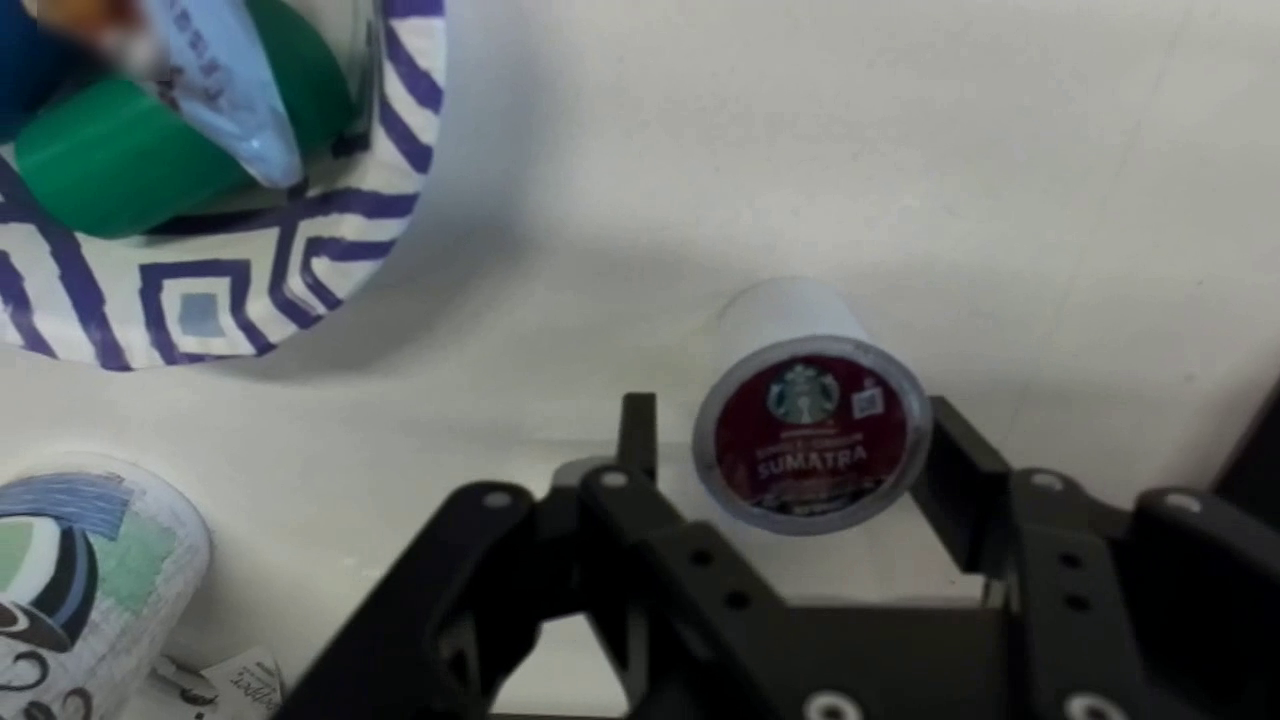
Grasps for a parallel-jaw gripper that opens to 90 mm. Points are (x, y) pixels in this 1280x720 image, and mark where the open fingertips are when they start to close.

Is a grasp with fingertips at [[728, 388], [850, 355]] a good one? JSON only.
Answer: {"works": false, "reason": "too_narrow"}

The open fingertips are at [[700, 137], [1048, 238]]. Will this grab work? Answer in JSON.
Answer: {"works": false, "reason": "misses"}

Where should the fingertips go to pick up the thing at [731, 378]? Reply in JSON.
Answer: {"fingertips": [[650, 402], [935, 339]]}

